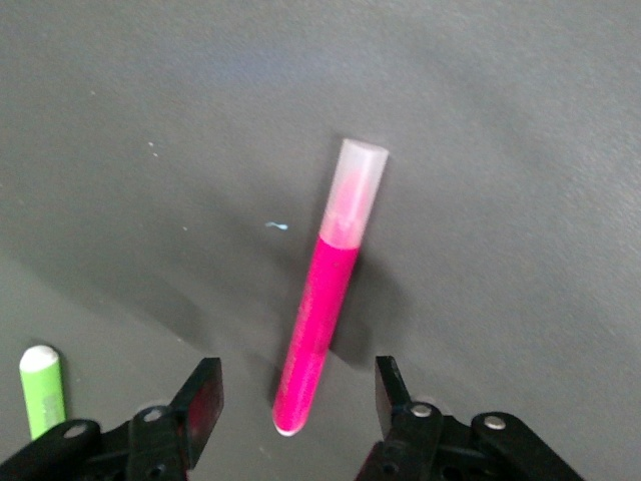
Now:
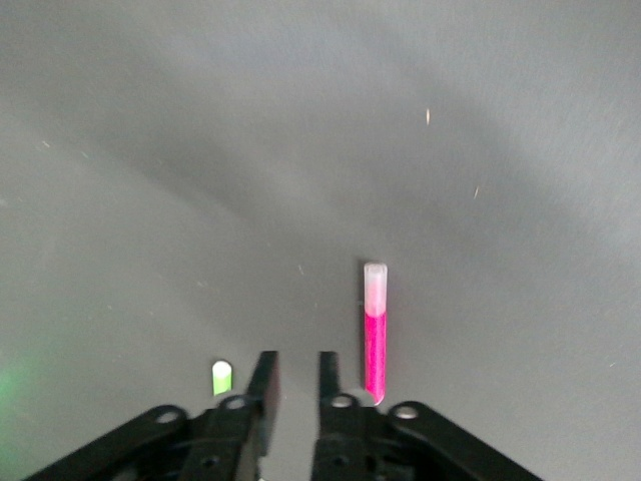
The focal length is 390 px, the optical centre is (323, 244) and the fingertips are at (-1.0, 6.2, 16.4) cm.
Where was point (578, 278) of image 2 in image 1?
out of view
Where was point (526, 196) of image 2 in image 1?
out of view
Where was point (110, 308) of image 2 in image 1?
out of view
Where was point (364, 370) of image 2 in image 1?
[282, 365]
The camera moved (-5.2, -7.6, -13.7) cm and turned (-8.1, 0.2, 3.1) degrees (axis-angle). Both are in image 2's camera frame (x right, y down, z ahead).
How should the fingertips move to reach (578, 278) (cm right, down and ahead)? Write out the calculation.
Same point in image 1: out of view, so can't triangulate
Estimated depth ~ 24.4 cm
Right of the camera ~ 16.2 cm
Down from the camera ~ 2.1 cm
From the fingertips = (right, down, depth) - fingertips = (16.2, 2.1, 24.4) - (-1.0, 6.2, 16.4) = (17.2, -4.1, 8.0) cm
Between the fingers? no
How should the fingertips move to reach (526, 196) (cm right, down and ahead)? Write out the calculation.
Same point in image 1: out of view, so can't triangulate
Estimated depth ~ 22.4 cm
Right of the camera = (x - centre x) * depth / focal length = (526 - 323) * 22.4 / 390 = 11.7 cm
Down from the camera = (y - centre y) * depth / focal length = (196 - 244) * 22.4 / 390 = -2.8 cm
From the fingertips = (right, down, depth) - fingertips = (11.7, -2.8, 22.4) - (-1.0, 6.2, 16.4) = (12.7, -9.0, 6.0) cm
Between the fingers? no
